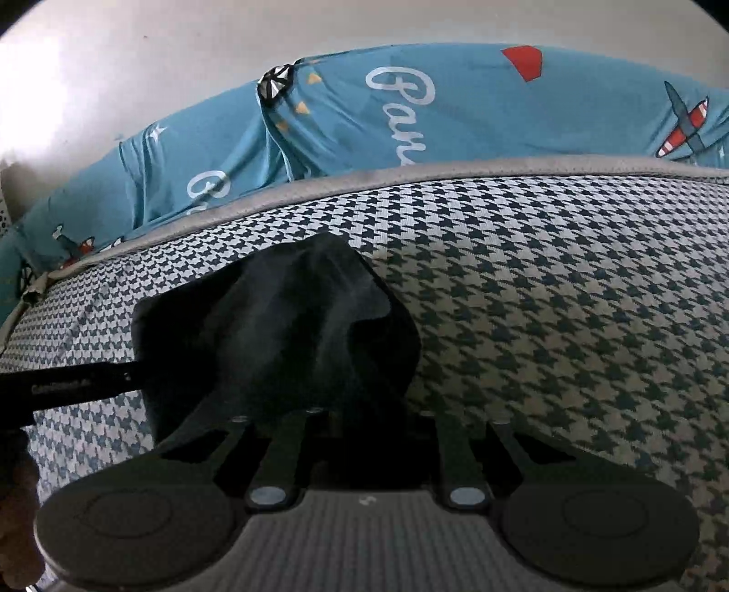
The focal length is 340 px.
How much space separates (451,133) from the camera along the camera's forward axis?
37.2 centimetres

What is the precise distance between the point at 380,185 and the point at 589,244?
0.802 ft

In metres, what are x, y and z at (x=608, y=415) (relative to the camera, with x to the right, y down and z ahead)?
(0.142, 0.058, 0.157)

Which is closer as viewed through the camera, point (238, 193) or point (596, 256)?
point (596, 256)

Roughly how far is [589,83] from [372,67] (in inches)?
11.82

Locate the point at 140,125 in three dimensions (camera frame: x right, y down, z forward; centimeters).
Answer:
(-41.4, -35.0, 45.0)

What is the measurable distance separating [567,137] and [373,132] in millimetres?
260

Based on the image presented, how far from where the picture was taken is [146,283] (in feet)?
1.200

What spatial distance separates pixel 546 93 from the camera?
328 millimetres

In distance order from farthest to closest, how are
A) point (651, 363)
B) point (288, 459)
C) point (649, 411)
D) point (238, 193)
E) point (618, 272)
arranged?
1. point (238, 193)
2. point (618, 272)
3. point (651, 363)
4. point (649, 411)
5. point (288, 459)

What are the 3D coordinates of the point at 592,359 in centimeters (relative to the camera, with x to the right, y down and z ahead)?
(14.7, 2.9, 18.5)

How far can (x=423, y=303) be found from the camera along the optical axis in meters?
0.248

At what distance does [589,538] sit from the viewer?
3.8cm

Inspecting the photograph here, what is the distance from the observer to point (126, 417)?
229 mm

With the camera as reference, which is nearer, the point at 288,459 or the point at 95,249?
the point at 288,459

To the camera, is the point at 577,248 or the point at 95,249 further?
the point at 95,249

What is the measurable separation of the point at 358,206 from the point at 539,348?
9.64 inches

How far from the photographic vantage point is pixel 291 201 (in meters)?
0.406

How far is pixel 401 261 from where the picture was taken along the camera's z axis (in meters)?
0.283

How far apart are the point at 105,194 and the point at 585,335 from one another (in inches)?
27.24

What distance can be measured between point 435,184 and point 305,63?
0.802 ft

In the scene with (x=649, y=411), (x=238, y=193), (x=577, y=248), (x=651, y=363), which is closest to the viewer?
(x=649, y=411)

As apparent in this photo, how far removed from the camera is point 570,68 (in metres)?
0.305
